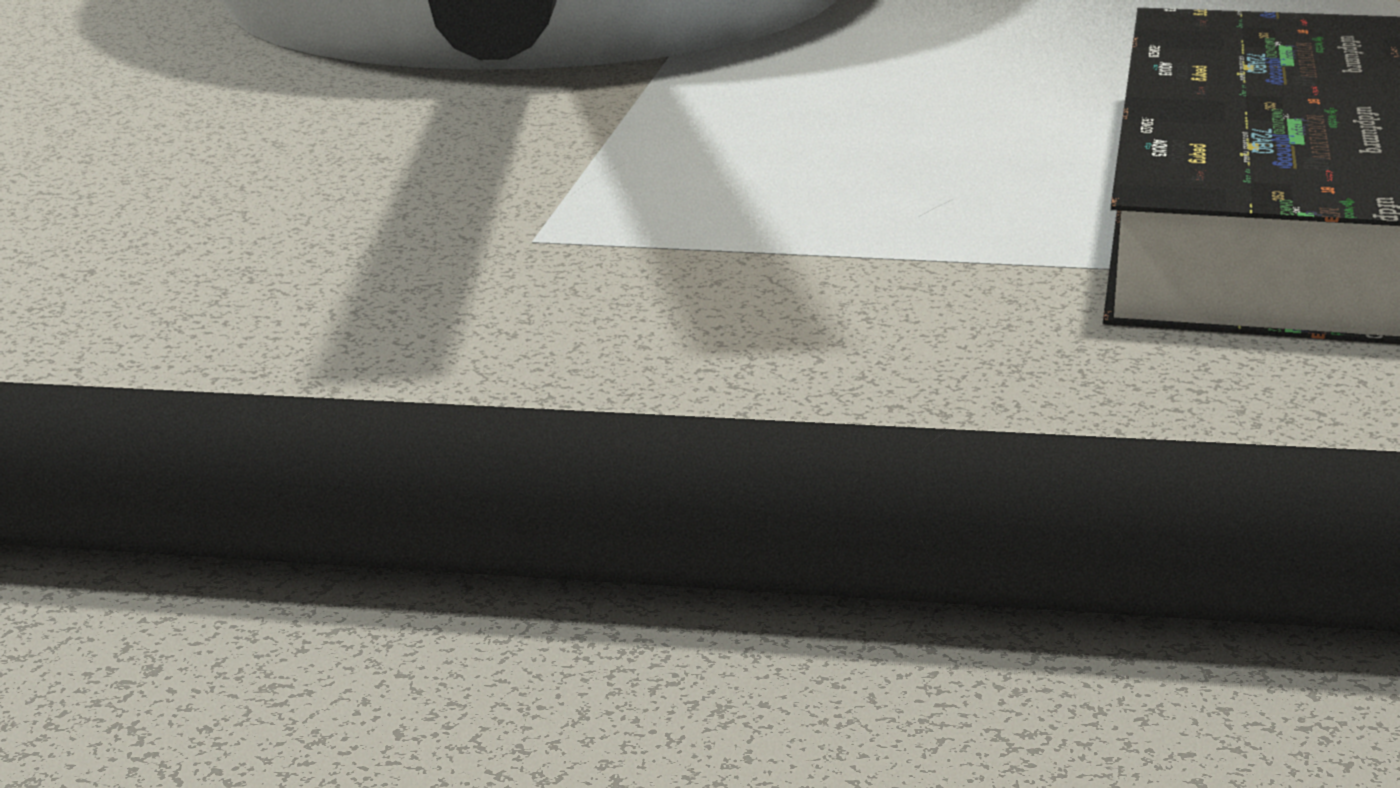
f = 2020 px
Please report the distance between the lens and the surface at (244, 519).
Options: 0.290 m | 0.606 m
0.290 m
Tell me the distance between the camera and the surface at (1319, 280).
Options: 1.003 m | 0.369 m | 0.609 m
0.369 m
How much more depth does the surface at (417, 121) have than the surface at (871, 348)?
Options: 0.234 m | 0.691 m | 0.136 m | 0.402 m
0.136 m
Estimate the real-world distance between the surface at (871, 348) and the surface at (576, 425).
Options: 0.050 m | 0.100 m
0.100 m
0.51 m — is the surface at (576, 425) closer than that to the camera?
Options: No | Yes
Yes
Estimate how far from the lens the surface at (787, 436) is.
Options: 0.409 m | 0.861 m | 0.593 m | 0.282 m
0.282 m
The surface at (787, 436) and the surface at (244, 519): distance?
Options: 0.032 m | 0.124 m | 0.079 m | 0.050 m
0.079 m
